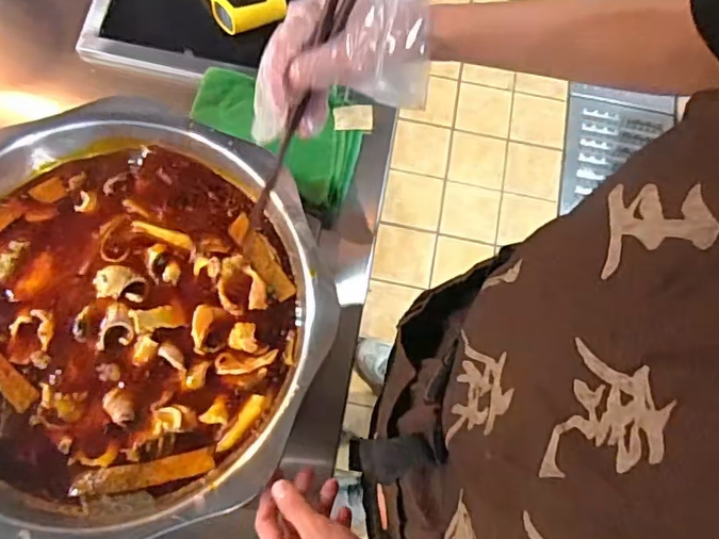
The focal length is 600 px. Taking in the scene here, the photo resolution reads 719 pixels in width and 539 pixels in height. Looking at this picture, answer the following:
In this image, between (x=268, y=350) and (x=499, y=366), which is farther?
(x=268, y=350)

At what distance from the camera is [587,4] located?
42.0cm

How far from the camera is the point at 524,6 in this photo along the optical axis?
434 mm

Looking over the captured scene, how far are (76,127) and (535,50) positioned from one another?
1.353 feet

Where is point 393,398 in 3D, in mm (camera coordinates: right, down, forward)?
(24, 92, 437)

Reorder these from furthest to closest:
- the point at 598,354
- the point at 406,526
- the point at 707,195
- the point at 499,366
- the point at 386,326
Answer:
the point at 386,326 → the point at 406,526 → the point at 499,366 → the point at 598,354 → the point at 707,195

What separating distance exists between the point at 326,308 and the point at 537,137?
1.32 metres

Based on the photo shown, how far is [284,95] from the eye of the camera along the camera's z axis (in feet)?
1.47

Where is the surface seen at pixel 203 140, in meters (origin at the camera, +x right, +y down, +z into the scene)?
(-0.151, -0.125, 0.573)

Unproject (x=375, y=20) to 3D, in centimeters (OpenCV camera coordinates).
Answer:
(1.1, -17.6, 42.4)

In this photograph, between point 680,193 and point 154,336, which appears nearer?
point 680,193

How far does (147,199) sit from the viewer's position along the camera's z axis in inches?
22.99

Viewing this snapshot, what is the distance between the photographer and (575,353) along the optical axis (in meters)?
0.27

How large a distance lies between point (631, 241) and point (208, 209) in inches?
16.81

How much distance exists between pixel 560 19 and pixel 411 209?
1156mm

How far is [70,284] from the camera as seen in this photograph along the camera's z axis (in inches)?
22.19

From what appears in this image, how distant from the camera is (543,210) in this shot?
1.61 meters

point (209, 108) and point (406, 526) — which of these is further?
point (209, 108)

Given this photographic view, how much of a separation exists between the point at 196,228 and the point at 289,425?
21.2 cm

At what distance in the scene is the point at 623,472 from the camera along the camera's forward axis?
218 mm

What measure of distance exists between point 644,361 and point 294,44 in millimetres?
318

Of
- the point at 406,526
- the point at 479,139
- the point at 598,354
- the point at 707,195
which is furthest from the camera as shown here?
the point at 479,139

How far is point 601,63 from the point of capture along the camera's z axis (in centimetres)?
43.3
